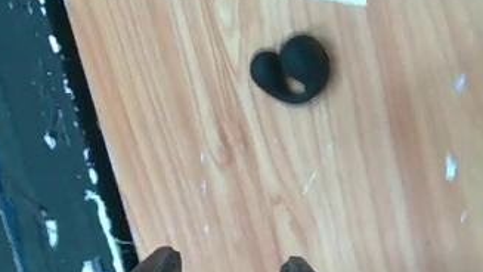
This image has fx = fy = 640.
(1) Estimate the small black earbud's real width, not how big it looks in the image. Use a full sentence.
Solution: To fit around the small black earbud, the fingers should spread 1.0 inches.
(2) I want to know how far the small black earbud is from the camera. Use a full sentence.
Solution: The range from the camera to the small black earbud is 8.0 inches.
